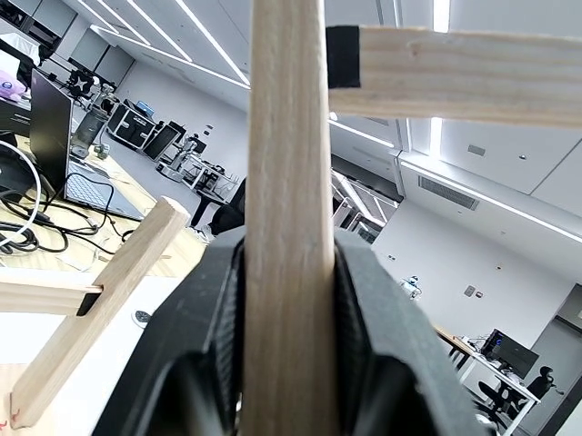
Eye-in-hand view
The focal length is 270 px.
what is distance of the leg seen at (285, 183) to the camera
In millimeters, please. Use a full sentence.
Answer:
The estimated depth of the leg seen at (285, 183) from the camera is 75 millimeters.
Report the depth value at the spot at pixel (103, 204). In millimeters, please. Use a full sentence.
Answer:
The spot at pixel (103, 204) appears at a camera distance of 782 millimeters.
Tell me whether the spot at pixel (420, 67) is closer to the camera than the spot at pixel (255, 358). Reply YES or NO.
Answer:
NO
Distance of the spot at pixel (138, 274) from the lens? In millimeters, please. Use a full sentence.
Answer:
Measured from the camera, the spot at pixel (138, 274) is 246 millimeters away.
